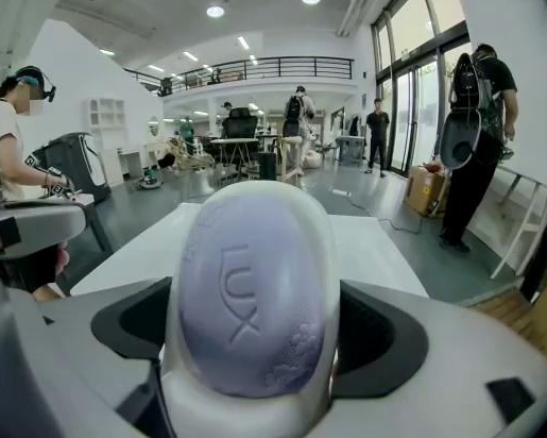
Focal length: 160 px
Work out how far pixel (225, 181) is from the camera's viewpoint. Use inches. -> 90.0
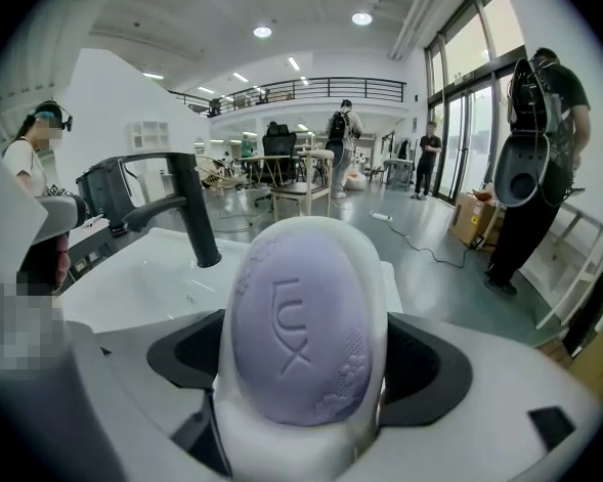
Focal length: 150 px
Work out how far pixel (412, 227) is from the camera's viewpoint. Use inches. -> 59.0
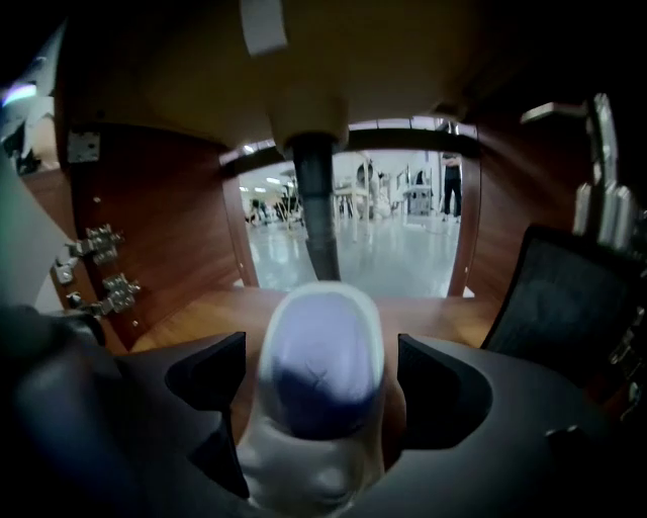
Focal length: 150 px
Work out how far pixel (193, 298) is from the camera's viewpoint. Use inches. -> 10.6
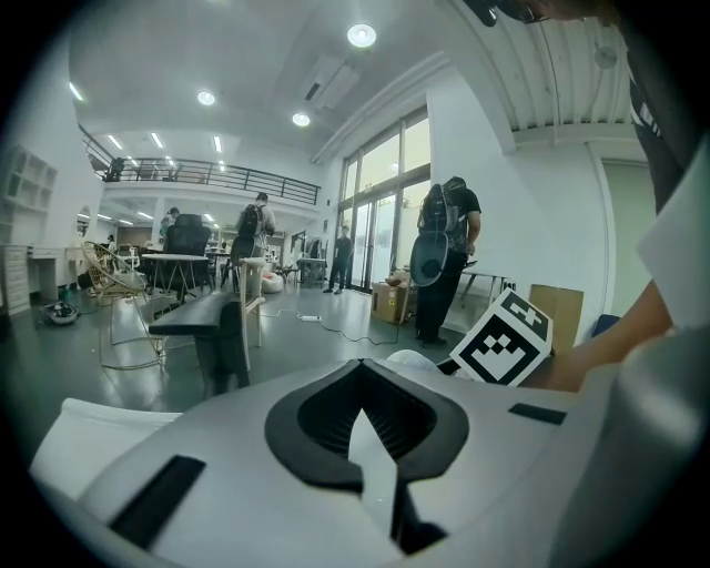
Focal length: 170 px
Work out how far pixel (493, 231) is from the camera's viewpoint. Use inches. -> 66.4
